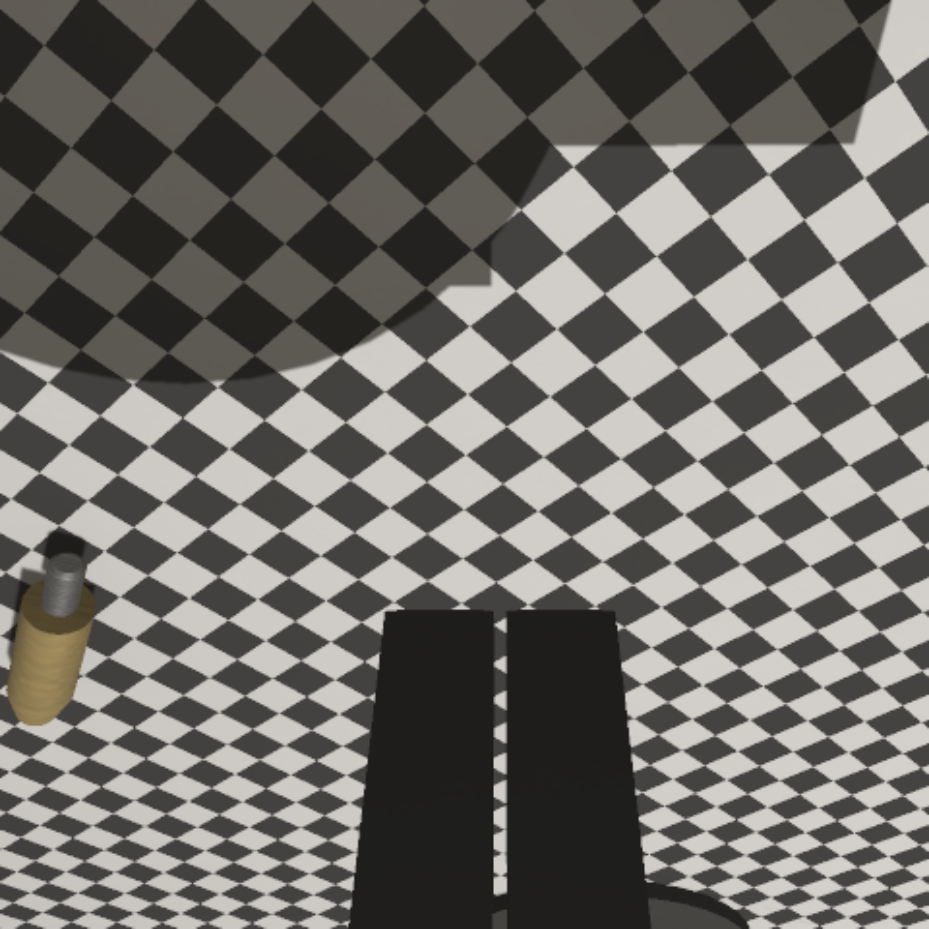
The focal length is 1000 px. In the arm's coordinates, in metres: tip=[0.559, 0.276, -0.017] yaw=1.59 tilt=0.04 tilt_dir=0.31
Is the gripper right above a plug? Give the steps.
Plug: pixel (51, 641)
Going straight down, the gripper lands at: (495, 315)
Error right in the image ≈ -0.070 m
Error up in the image ≈ -0.053 m
Image right, in the arm's axes = (cos(yaw), sin(yaw)) = (cos(1.59), sin(1.59)) = (-0.019, 1.000)
Image up, in the arm's axes = (-sin(yaw), cos(yaw)) = (-1.000, -0.019)
Move = error right × image right + error up × image up = -0.070 × (-0.019, 1.000) + (-0.053) × (-1.000, -0.019) = (0.054, -0.069) m
Target = tip + move = (0.559, 0.276) + (0.054, -0.069) = (0.613, 0.207) m
Distance to move = √(0.054² + (-0.069)²) = 0.088 m
Lined up (within 0.02 m)? 0.088 ≥ 0.02, so no
